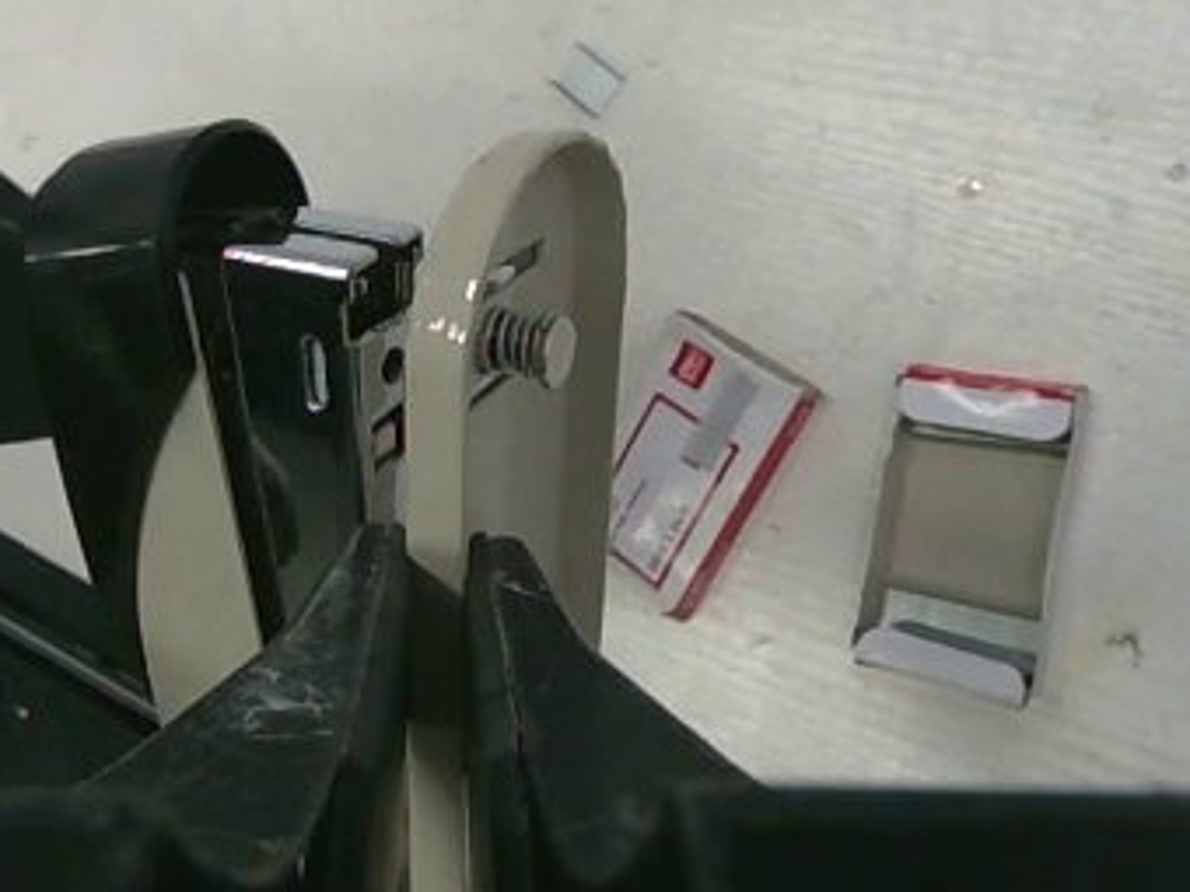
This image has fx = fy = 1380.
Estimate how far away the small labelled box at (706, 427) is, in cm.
34.4
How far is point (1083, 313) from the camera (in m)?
0.300
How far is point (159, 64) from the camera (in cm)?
46.6
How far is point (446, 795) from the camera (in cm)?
13.9
